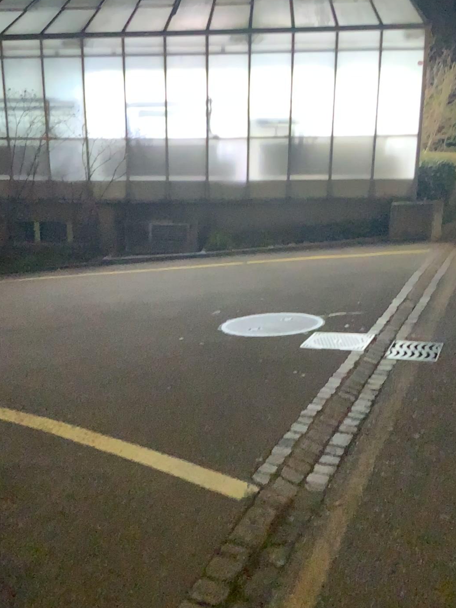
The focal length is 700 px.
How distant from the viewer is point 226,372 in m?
4.92

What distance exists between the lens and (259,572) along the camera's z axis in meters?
2.57

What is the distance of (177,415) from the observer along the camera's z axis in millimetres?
4158

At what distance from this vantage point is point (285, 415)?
13.5 feet

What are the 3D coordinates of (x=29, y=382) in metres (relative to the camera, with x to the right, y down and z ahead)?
(-1.38, 0.55, 4.80)

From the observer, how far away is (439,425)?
4.01 metres

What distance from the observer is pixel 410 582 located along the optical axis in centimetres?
250

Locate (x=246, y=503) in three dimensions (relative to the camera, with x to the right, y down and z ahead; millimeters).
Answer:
(81, 882, 3060)

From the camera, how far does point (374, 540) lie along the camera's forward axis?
2792mm

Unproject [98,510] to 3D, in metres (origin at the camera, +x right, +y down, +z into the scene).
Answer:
(-0.56, 0.89, 2.96)

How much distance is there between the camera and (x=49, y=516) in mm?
2890

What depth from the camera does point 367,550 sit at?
8.93 ft
